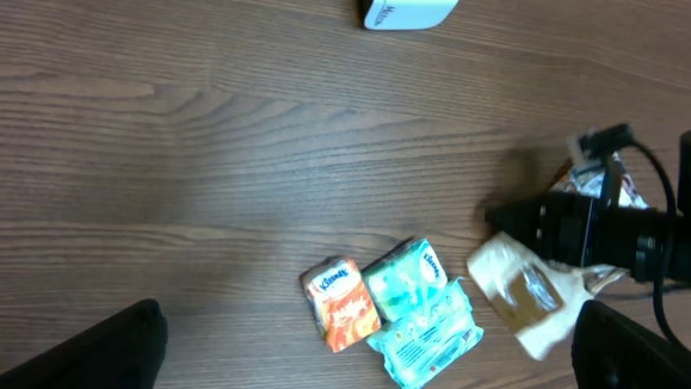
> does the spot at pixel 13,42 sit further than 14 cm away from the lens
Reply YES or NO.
YES
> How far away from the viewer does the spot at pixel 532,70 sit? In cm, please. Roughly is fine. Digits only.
46
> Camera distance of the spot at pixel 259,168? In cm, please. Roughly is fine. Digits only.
37
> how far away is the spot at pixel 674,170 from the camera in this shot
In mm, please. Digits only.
527
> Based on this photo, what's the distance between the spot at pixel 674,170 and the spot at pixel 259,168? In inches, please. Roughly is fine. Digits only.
22
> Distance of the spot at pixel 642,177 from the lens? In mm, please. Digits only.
509
